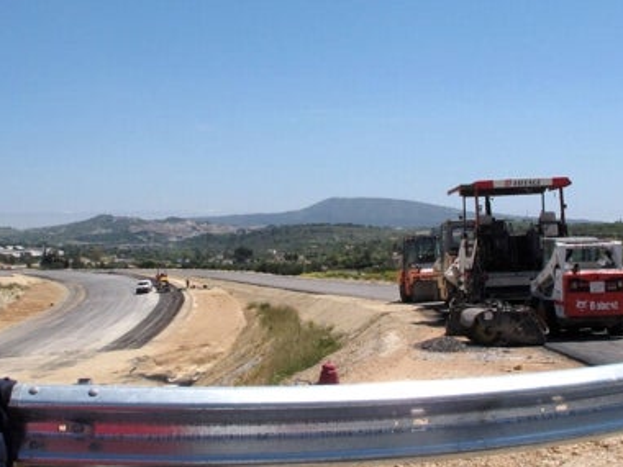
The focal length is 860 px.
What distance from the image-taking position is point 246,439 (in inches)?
133

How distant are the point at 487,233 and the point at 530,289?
67.1 inches

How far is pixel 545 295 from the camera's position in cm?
1818

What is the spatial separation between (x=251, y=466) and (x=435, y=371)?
1039 cm

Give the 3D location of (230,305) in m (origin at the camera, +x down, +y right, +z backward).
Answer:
(5.46, -6.14, -65.01)

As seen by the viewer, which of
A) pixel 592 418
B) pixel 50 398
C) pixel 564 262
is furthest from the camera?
pixel 564 262

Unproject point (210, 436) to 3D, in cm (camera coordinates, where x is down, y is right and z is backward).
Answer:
(80, -39, -334)

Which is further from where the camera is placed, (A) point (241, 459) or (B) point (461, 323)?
(B) point (461, 323)

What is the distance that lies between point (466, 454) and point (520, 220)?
1717 centimetres

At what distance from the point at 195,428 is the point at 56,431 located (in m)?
0.56

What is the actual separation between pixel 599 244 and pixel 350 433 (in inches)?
598

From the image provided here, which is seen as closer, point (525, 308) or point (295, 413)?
point (295, 413)

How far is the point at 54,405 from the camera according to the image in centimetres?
331

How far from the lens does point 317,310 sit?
39644 millimetres

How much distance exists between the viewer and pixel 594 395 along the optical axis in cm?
425

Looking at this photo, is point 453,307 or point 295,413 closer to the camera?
point 295,413

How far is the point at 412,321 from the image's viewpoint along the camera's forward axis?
933 inches

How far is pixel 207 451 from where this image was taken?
131 inches

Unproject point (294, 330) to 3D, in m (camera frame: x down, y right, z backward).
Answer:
(4.13, -0.74, -36.72)

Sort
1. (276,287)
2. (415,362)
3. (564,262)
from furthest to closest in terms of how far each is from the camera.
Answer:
1. (276,287)
2. (564,262)
3. (415,362)

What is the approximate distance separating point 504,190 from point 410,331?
405 centimetres

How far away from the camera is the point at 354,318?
30.8 m

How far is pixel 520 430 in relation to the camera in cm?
394
